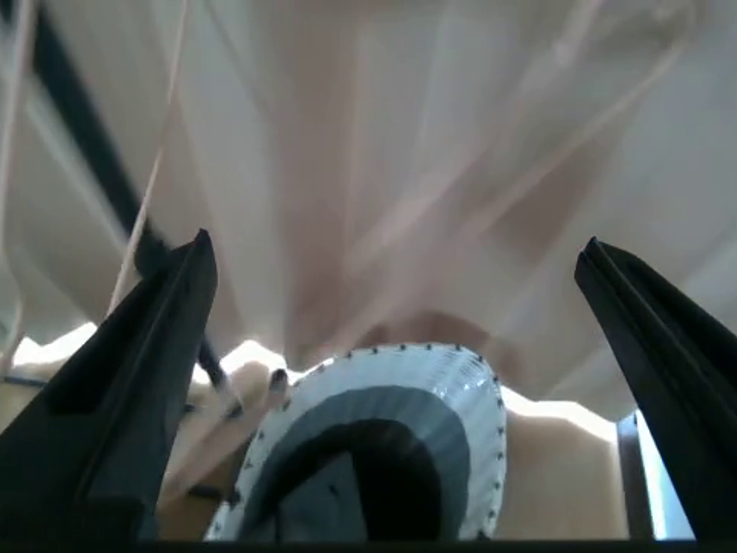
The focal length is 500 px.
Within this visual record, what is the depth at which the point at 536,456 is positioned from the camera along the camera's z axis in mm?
1147

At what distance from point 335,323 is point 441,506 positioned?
14.90 inches

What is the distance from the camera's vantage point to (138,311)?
0.146 m

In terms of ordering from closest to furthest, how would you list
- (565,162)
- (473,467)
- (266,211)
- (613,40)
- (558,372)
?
1. (613,40)
2. (565,162)
3. (266,211)
4. (473,467)
5. (558,372)

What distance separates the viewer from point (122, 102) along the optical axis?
49.9 centimetres

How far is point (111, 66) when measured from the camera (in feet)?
1.521

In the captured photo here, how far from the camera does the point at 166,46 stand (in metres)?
0.440

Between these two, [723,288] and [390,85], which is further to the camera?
[723,288]

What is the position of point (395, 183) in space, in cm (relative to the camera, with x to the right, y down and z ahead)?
(3.0, -10.1, 54.5)

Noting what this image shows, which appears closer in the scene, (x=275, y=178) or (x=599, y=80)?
(x=599, y=80)

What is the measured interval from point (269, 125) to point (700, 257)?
0.516m

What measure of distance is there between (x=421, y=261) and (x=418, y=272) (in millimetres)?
28

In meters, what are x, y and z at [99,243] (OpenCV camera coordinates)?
(-0.427, -0.052, 0.787)

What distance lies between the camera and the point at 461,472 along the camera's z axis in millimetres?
824

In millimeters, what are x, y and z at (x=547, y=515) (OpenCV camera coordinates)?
(393, 524, 1089)

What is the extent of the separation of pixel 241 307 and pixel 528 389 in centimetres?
62.2

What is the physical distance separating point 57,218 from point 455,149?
58.4cm

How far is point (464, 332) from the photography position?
859 millimetres

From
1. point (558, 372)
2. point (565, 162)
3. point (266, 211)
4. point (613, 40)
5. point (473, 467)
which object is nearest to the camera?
point (613, 40)

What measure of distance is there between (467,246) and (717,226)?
0.270 m

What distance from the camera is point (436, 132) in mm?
475

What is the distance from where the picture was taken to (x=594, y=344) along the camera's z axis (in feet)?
2.775

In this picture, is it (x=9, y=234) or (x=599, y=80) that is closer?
(x=599, y=80)
